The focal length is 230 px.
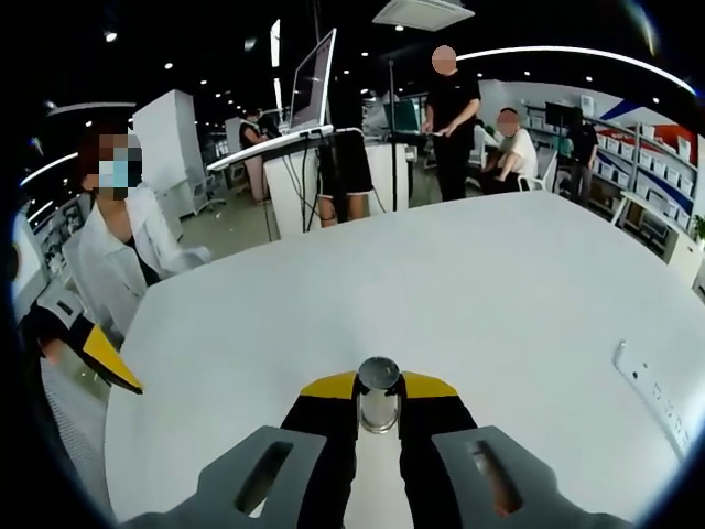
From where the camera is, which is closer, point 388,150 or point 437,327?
point 437,327

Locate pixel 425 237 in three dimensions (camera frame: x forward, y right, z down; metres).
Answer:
(0.361, 0.093, -0.051)

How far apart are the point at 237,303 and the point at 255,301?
0.084 ft

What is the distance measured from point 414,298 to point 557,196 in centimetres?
77.7

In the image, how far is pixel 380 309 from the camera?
239mm

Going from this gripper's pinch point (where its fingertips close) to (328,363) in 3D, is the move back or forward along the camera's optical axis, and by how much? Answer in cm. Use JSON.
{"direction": "forward", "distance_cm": 6.3}

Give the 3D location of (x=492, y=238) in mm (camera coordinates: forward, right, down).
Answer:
(350, 211, -52)

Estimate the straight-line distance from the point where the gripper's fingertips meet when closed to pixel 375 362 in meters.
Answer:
0.020

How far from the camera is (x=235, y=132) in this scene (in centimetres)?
361.9

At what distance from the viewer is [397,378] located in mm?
105

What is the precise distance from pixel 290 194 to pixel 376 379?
1678 mm

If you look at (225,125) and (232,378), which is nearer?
(232,378)

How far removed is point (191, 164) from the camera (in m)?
2.957

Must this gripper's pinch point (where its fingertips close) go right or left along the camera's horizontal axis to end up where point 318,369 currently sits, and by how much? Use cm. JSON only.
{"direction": "left", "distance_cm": 4.5}

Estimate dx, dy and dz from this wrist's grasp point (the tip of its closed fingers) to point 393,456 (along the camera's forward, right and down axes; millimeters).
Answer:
(-7, 14, 64)

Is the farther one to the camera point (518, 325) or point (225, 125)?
point (225, 125)

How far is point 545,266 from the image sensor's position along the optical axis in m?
0.277

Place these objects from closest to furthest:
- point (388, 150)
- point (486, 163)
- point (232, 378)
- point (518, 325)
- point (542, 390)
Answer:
point (542, 390), point (232, 378), point (518, 325), point (388, 150), point (486, 163)

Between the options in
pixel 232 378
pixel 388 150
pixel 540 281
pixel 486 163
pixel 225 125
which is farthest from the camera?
pixel 225 125

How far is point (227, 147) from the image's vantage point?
3.670m

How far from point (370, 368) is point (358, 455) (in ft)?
0.256

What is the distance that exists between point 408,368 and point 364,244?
216mm

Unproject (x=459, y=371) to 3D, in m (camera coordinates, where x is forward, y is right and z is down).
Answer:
(0.170, 0.077, 0.085)

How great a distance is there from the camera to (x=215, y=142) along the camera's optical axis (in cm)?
348.2

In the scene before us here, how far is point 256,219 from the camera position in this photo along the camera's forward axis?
2640 mm

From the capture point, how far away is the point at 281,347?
0.203 meters

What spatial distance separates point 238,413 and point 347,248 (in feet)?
0.868
